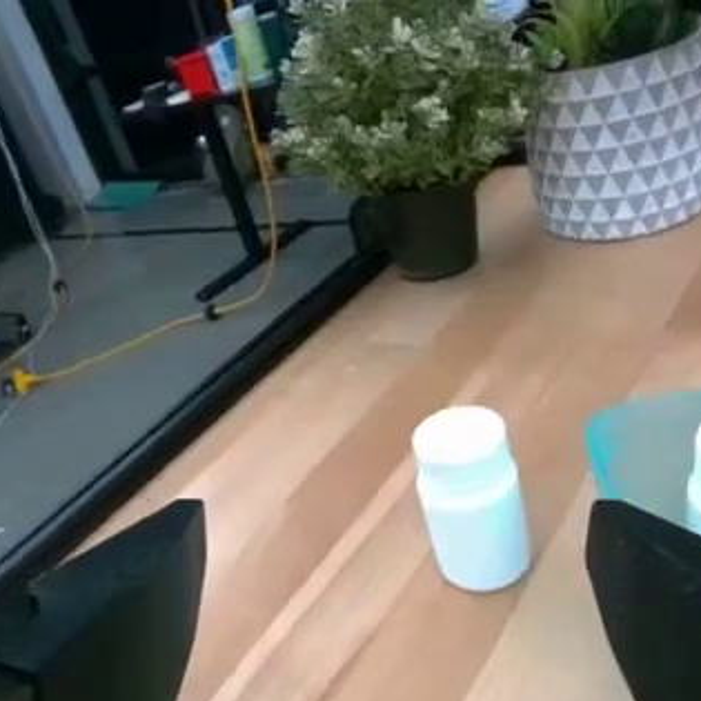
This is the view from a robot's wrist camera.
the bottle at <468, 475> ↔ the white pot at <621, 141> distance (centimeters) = 34
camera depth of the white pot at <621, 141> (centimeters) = 48
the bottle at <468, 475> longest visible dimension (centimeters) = 8
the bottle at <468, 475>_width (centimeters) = 4
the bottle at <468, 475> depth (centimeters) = 27
